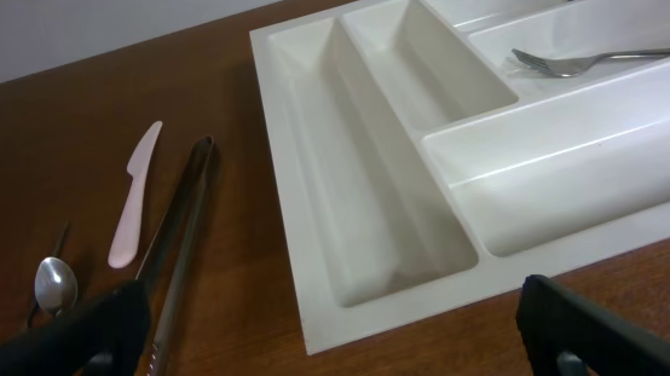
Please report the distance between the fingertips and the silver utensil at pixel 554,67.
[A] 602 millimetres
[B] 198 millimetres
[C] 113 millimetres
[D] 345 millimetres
[D] 345 millimetres

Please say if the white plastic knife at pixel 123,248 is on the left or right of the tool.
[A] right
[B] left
[B] left

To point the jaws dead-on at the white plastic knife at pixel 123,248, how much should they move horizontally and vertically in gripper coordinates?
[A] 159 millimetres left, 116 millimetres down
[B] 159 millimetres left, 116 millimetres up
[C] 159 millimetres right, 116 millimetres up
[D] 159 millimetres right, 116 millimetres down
[A] 159 millimetres left, 116 millimetres down

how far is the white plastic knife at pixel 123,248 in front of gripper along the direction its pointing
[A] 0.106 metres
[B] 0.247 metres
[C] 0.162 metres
[C] 0.162 metres

